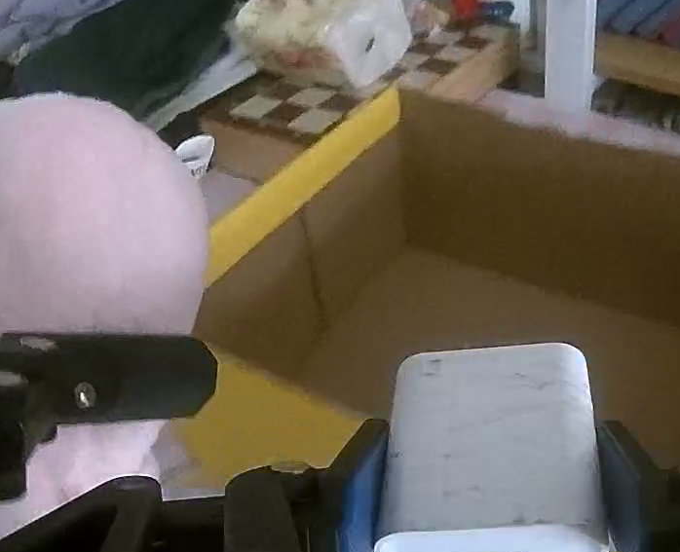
depth of the spot at (x=353, y=327)
Give it in inches.
Answer:
17
What's the spatial distance between the spot at (x=324, y=176) and the spot at (x=434, y=337), in inches?
Answer:
5
Could you estimate how far the spot at (x=301, y=29) is from the camera, in inches?
Answer:
22
